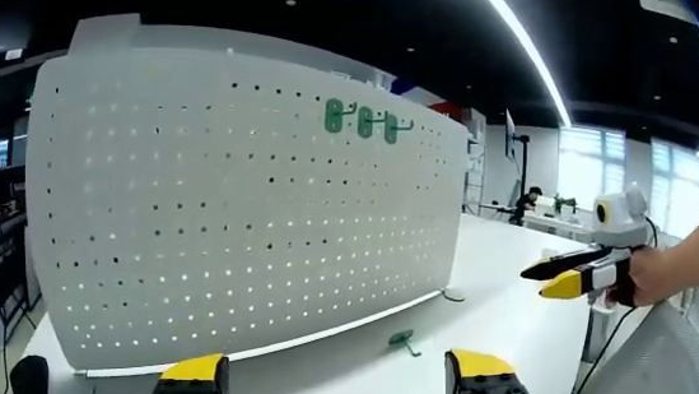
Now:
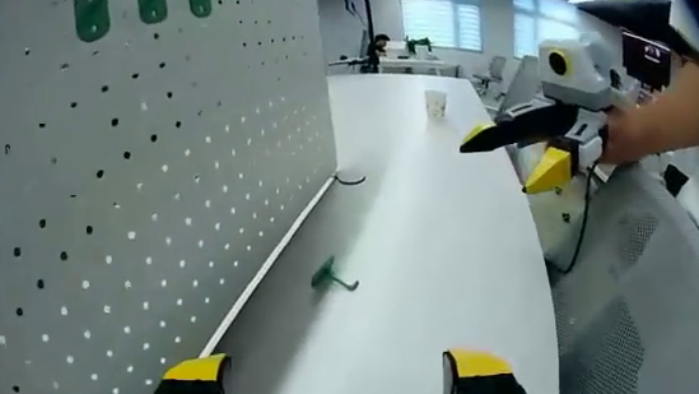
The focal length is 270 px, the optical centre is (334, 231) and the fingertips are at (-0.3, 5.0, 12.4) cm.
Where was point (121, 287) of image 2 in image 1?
[243, 269]
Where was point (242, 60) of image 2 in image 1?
[402, 180]
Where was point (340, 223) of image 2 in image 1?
[430, 319]
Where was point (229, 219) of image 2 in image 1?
[346, 276]
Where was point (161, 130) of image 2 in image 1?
[331, 200]
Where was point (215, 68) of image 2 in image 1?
[384, 179]
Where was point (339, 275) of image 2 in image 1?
[411, 344]
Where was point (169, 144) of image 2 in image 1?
[332, 211]
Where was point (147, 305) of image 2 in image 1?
[250, 290]
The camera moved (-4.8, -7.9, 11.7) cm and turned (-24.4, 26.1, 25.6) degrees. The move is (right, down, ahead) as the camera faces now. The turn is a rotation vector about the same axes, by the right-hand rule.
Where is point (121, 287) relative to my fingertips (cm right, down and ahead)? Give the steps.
Match in image 1: (243, 269)
Lens distortion: too large to triangulate
Depth by eye ≈ 14.6 cm
Right of the camera ≈ -15.3 cm
Down from the camera ≈ 4.0 cm
From the fingertips = (right, down, depth) - fingertips = (-15.3, 4.0, 14.6) - (-0.3, 5.0, 12.4) = (-15.0, -1.0, 2.2) cm
Between the fingers? no
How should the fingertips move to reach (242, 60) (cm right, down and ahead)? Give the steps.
Match in image 1: (402, 180)
Lens distortion: too large to triangulate
Depth by eye ≈ 21.6 cm
Right of the camera ≈ -9.1 cm
Down from the camera ≈ -16.8 cm
From the fingertips = (right, down, depth) - fingertips = (-9.1, -16.8, 21.6) - (-0.3, 5.0, 12.4) = (-8.8, -21.8, 9.2) cm
Between the fingers? no
